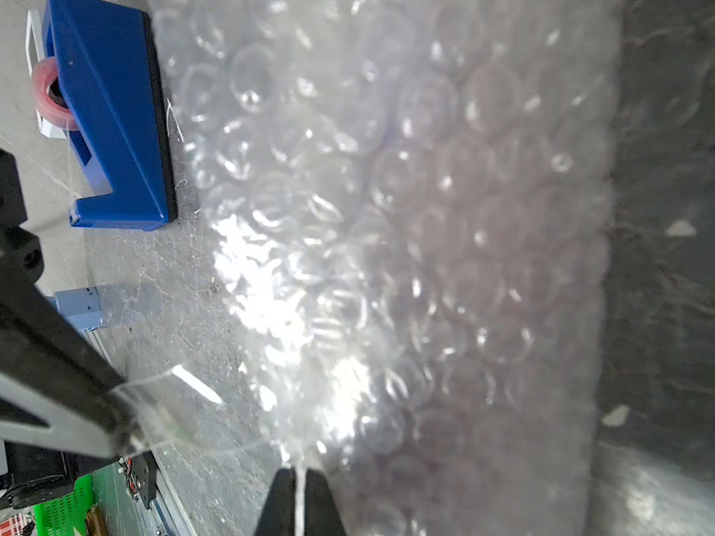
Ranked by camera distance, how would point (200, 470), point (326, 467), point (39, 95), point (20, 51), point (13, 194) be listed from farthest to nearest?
point (20, 51) > point (200, 470) > point (39, 95) > point (13, 194) > point (326, 467)

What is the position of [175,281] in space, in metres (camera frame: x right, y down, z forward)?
(-0.153, 0.010, 0.298)

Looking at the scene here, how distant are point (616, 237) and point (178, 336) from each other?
0.31 meters

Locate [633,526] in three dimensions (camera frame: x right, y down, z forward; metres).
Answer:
(0.069, 0.061, 0.105)

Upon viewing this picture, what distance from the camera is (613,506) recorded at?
10.8 cm

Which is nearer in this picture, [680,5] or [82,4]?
[680,5]

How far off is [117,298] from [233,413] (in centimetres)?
29.0

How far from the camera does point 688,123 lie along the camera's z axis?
90 millimetres

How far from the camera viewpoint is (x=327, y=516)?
0.07 meters

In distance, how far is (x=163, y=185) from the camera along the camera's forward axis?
27.1cm

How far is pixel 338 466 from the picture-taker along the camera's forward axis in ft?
0.29

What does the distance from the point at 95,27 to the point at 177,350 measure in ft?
0.79

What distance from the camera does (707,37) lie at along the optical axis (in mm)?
87

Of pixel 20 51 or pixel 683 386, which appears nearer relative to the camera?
pixel 683 386

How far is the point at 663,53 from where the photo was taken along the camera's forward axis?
0.300 feet

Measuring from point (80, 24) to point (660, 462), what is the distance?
1.179ft

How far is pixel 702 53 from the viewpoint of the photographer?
0.289ft

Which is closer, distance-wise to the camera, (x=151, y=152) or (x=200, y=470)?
(x=151, y=152)

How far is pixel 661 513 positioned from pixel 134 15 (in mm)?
370

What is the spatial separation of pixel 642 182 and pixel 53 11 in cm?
33.2

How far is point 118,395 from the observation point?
8.3 centimetres

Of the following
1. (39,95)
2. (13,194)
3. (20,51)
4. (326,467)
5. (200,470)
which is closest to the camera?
(326,467)

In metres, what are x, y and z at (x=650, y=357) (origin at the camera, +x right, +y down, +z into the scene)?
(0.068, 0.020, 0.099)
